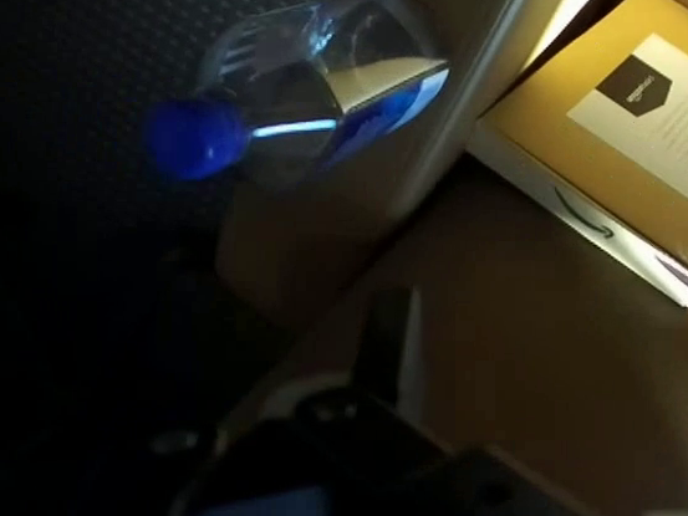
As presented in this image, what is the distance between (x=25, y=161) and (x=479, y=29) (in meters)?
1.392

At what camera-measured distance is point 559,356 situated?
483 millimetres

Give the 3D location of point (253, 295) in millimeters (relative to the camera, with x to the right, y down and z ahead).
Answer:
(-57, 24, 612)

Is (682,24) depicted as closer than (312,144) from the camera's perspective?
No

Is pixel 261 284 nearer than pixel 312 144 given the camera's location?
No

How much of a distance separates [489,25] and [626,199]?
134 millimetres

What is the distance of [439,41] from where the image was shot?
465 millimetres

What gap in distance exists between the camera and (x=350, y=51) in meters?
0.415

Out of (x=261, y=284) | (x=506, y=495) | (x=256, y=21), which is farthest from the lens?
(x=261, y=284)

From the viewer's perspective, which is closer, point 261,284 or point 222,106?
point 222,106

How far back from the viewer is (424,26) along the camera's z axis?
1.510 ft

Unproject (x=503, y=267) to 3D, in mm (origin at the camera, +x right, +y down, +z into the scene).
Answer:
(91, 6, 514)

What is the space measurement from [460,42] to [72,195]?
132.6 cm

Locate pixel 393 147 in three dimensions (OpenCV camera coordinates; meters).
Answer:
(0.028, -0.062, 0.512)

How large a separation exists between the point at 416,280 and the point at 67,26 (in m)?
1.199

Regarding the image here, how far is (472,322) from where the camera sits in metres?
0.495

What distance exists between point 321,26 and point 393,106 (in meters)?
0.048

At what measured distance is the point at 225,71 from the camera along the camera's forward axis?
0.369 m

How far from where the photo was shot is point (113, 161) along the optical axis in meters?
1.616

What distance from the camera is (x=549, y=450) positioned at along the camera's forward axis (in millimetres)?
451

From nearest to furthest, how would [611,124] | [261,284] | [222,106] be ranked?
[222,106] < [611,124] < [261,284]

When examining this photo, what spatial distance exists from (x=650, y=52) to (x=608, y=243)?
17.0cm

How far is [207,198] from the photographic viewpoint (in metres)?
1.556
